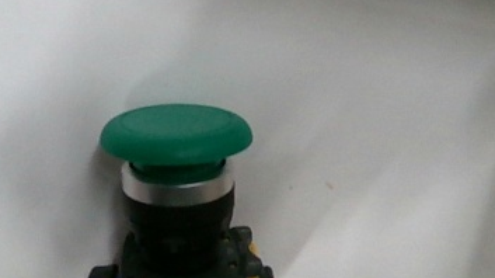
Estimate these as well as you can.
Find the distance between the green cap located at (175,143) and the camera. 13 cm
